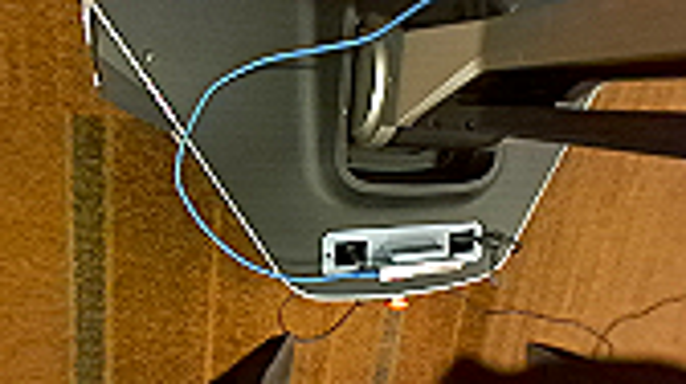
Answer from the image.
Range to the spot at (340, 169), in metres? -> 0.373 metres.
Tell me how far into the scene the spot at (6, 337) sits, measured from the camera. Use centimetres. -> 62.5 centimetres.
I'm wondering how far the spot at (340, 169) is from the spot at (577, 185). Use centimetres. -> 91.3 centimetres.
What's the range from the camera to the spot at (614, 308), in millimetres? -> 1151 millimetres.
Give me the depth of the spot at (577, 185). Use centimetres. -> 101.7 centimetres.
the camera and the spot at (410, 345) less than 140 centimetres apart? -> Yes.
